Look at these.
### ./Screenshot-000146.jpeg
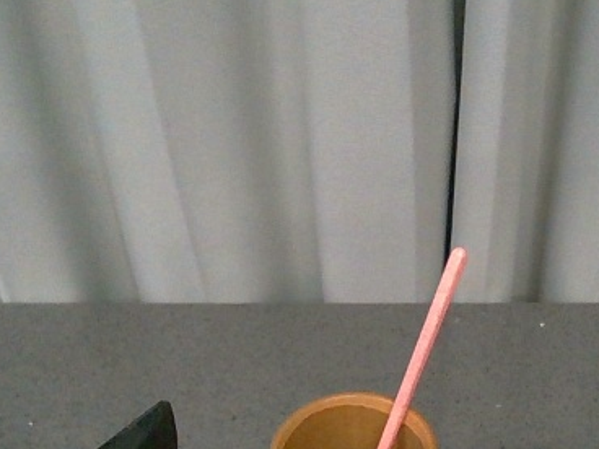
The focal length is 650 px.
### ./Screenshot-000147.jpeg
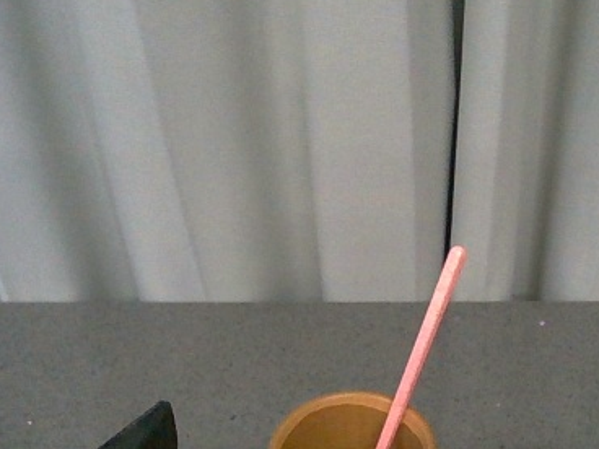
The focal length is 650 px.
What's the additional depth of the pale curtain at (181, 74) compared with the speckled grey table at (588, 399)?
3 inches
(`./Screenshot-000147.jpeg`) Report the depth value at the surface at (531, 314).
24 inches
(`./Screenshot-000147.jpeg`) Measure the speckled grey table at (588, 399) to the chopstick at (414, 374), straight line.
10 inches
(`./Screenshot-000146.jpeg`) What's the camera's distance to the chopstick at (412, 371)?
12 inches
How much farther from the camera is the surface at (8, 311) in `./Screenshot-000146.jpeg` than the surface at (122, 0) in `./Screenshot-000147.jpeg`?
6 inches
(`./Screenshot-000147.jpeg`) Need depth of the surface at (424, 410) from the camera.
20 inches
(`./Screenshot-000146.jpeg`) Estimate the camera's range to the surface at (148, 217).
26 inches
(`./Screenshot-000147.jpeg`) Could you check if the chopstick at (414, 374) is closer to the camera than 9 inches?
No
